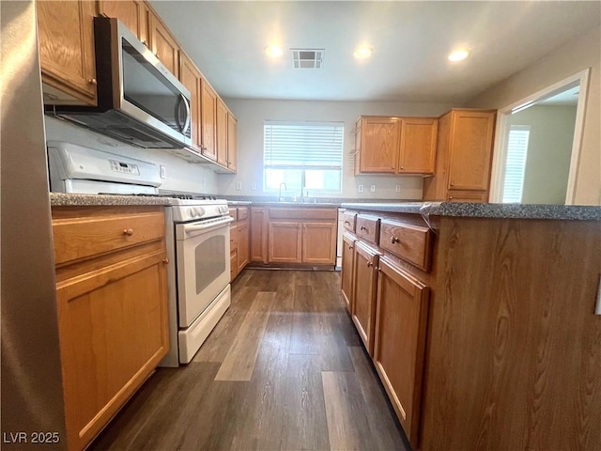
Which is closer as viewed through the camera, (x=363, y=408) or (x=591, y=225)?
(x=591, y=225)

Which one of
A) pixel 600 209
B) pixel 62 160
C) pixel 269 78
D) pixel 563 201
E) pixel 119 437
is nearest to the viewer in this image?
pixel 600 209

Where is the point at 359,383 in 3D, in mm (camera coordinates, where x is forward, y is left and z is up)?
(1194, -298, -803)

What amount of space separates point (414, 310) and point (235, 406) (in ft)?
2.94

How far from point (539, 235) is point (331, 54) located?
254 cm

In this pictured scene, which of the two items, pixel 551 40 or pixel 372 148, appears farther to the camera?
pixel 372 148

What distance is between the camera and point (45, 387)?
1.50 feet

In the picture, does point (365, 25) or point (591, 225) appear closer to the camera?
point (591, 225)

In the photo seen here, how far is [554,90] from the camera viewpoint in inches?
91.8

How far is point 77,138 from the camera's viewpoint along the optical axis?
4.54ft

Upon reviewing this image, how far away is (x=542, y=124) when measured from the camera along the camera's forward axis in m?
3.67

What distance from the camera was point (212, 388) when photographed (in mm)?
1148

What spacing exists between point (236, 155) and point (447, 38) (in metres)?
2.83

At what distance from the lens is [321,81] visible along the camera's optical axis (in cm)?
298

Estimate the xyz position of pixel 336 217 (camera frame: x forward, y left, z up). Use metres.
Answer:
(3.14, -0.48, 0.11)

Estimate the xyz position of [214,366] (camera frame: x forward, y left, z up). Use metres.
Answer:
(1.30, 0.47, -0.78)

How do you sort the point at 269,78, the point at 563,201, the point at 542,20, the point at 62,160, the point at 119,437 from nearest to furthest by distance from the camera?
the point at 119,437 < the point at 62,160 < the point at 542,20 < the point at 269,78 < the point at 563,201

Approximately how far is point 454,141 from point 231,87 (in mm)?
3104

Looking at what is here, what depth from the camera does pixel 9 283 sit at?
40 cm

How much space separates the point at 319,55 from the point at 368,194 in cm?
204

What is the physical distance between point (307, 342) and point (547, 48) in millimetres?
3529

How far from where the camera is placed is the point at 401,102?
143 inches

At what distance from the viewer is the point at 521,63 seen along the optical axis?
2.57 meters
